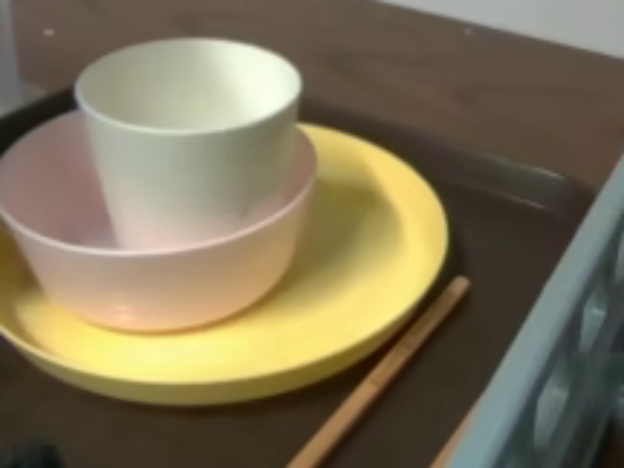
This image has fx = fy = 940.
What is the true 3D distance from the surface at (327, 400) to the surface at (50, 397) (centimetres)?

9.3 centimetres

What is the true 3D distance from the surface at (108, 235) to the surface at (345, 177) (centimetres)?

11.2 centimetres

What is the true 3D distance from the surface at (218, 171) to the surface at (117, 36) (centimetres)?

31.5 centimetres

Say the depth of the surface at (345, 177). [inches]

17.6 inches

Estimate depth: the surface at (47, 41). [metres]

0.608 metres

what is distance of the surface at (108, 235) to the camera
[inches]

15.5 inches

